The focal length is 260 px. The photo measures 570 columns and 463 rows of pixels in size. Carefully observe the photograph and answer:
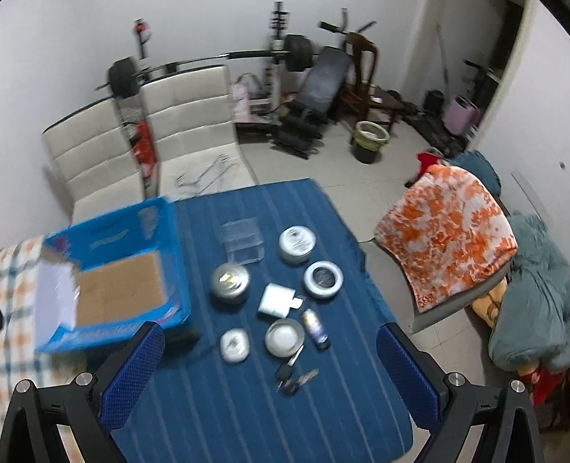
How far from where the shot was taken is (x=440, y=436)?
0.141 feet

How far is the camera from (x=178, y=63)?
1440 millimetres

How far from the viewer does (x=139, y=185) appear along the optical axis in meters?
1.045

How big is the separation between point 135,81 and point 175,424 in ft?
6.572

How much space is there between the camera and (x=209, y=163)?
1133mm

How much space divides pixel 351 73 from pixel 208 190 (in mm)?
1582

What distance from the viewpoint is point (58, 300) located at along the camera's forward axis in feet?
1.238

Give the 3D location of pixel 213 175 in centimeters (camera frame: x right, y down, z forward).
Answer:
(-31.2, -25.0, 108.2)

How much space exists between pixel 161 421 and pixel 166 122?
1.137 meters

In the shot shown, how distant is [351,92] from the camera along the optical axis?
6.038ft

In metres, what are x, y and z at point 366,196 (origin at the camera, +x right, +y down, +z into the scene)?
(0.564, -0.243, 1.695)

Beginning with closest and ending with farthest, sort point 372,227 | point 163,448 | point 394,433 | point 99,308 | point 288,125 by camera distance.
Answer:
point 163,448, point 394,433, point 99,308, point 372,227, point 288,125

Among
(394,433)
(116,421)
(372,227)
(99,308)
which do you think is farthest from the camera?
(372,227)

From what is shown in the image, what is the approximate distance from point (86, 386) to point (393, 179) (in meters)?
2.067

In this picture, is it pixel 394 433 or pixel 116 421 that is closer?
pixel 116 421

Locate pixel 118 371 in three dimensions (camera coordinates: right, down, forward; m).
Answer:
(-0.060, 0.050, 0.067)

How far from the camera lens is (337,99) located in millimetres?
1860

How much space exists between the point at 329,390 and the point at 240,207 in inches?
17.54

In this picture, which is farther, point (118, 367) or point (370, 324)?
point (370, 324)

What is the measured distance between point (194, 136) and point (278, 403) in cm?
115.1

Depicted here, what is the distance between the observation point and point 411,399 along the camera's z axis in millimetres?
73

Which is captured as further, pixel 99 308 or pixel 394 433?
pixel 99 308

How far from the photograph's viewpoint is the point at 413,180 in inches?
70.35
